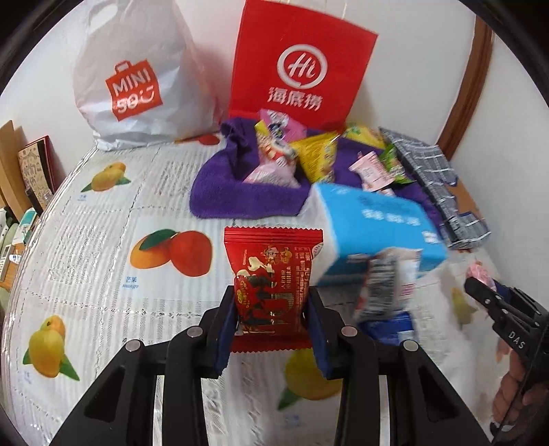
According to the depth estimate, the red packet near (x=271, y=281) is 10 cm from the camera.
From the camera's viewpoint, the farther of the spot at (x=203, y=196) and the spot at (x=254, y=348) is the spot at (x=203, y=196).
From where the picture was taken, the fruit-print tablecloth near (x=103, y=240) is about 17 cm away.
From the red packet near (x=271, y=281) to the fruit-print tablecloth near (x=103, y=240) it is 19 cm.
